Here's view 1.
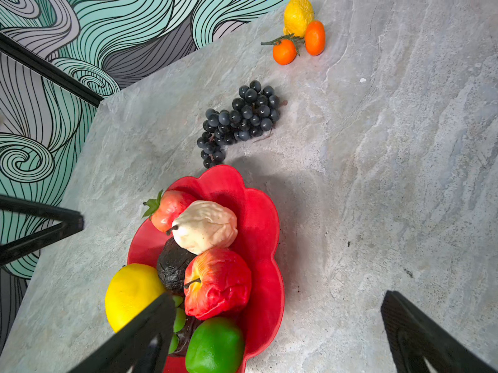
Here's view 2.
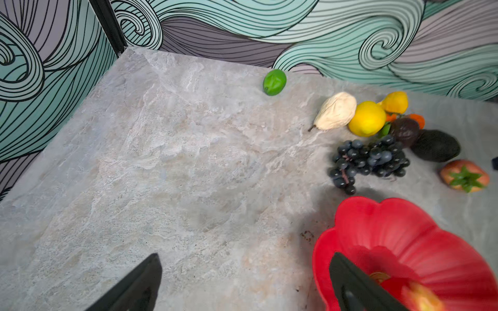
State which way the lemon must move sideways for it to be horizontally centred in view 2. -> Left.
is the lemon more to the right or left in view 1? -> Left.
